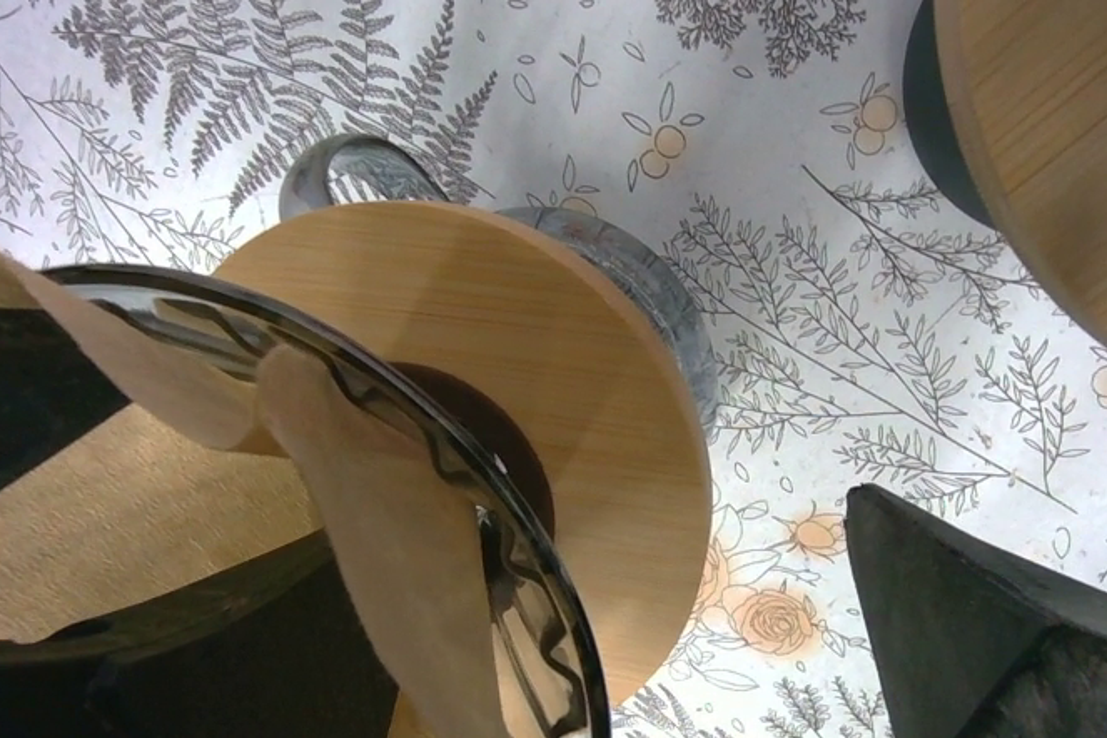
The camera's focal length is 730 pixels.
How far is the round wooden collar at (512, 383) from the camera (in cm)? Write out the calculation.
True size ≈ 9.5 cm
Endpoints: (347, 205), (697, 582)
Size in pixels = sqrt((697 - 347)^2 + (582 - 205)^2) = 514 px
Distance from the camera = focal length * true size / size in pixels = 730 * 9.5 / 514 = 13.5 cm
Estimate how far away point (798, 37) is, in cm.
20.3
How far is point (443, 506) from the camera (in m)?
0.085
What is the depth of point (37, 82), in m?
0.251
